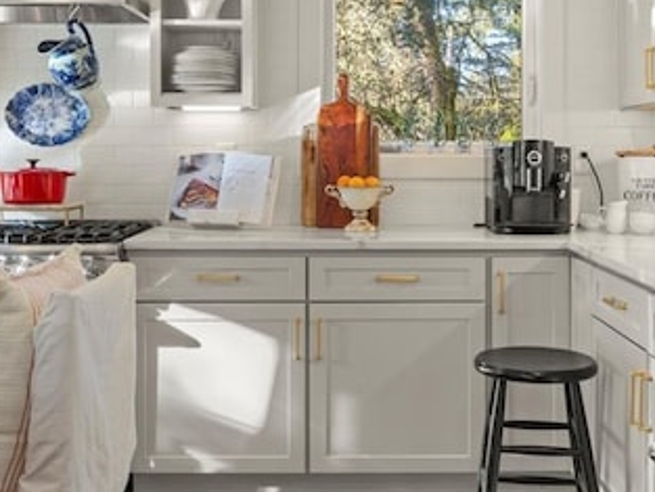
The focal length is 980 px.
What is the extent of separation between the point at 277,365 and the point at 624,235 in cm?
129

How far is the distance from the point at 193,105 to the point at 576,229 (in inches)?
58.6

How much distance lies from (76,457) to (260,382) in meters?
1.77

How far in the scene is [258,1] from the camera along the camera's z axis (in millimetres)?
3715

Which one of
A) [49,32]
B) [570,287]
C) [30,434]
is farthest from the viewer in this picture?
[49,32]

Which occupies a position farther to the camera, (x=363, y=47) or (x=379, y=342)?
(x=363, y=47)

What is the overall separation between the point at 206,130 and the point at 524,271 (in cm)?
138

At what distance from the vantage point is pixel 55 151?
3843 mm

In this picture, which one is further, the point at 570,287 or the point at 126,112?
the point at 126,112

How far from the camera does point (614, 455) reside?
9.27 ft

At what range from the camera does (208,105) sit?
3588 mm

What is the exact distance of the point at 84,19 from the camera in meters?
3.67

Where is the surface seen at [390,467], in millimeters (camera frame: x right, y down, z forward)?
(209, 730, 3292)

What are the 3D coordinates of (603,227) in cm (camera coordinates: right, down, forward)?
(101, -7, 356)

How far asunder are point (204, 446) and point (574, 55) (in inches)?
79.6

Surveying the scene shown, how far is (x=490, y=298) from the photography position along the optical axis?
3239 millimetres

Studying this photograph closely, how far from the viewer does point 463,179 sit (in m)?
3.83

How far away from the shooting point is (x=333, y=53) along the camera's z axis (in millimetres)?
3875

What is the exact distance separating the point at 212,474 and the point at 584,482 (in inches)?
50.6

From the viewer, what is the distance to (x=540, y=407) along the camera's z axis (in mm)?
3260

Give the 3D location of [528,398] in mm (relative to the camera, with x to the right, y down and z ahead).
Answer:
(666, 503, 3263)

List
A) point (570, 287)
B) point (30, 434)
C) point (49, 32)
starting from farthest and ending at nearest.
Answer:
point (49, 32)
point (570, 287)
point (30, 434)
